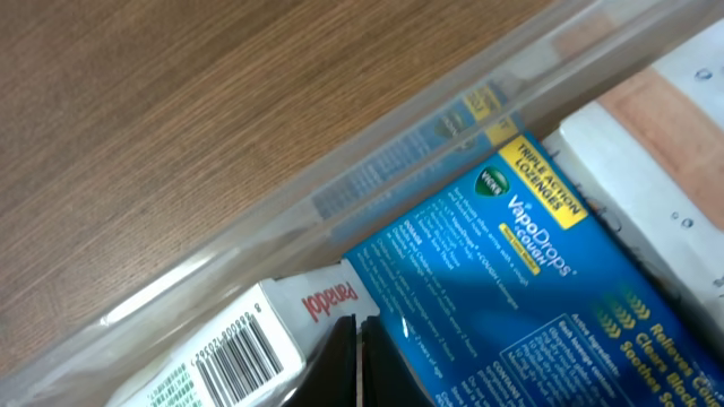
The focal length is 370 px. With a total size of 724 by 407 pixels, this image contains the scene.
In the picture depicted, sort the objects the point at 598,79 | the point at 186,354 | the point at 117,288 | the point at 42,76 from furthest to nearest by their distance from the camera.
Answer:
the point at 42,76 → the point at 117,288 → the point at 598,79 → the point at 186,354

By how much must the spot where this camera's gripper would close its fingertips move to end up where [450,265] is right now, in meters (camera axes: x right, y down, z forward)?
(0.029, -0.014, 0.023)

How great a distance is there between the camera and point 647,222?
101mm

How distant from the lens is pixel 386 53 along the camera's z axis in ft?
0.56

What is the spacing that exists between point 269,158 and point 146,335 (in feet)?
0.34

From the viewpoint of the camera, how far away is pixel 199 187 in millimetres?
181

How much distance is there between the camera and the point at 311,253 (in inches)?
6.54

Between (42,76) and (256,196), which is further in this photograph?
(42,76)

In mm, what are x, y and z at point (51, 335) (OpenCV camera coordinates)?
(-159, 67, 186)

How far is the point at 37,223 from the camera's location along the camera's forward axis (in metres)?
0.20

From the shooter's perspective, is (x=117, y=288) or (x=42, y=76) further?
(x=42, y=76)

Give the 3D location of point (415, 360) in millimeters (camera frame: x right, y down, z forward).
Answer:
(17, 50, 117)

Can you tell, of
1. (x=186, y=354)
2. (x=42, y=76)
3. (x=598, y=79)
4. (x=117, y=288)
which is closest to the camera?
(x=186, y=354)

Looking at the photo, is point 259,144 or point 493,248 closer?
point 493,248

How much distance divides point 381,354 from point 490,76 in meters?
0.14

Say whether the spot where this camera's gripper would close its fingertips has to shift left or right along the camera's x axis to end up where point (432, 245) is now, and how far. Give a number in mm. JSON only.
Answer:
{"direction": "right", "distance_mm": 24}

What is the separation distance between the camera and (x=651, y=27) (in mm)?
152

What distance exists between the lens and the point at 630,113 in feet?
0.34

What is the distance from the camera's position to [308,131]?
6.86 inches

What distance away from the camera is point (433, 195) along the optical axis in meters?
0.12

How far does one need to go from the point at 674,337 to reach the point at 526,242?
4.6cm

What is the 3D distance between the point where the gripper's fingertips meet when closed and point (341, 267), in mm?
28

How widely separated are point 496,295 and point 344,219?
0.07 metres

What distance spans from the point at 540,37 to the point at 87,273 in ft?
0.81

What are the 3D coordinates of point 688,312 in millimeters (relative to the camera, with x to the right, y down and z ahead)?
(90, 30, 101)

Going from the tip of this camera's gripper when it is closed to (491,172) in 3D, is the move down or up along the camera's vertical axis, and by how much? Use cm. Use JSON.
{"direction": "up", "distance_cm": 4.4}

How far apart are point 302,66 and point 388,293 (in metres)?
0.12
